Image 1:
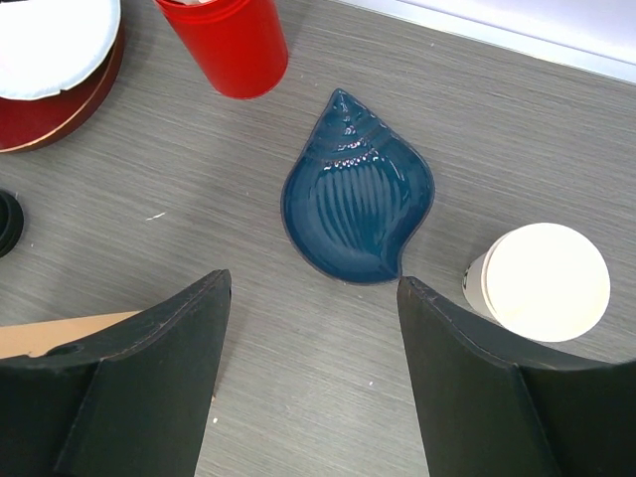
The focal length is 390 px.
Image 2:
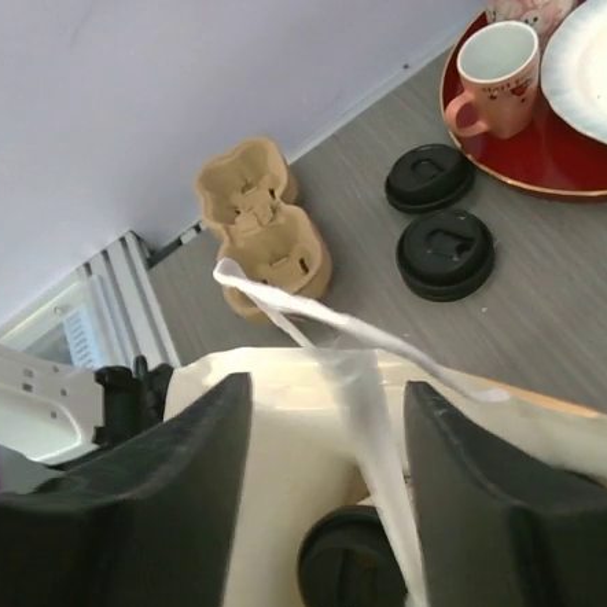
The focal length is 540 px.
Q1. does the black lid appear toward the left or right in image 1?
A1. Left

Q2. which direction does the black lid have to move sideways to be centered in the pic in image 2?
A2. Left

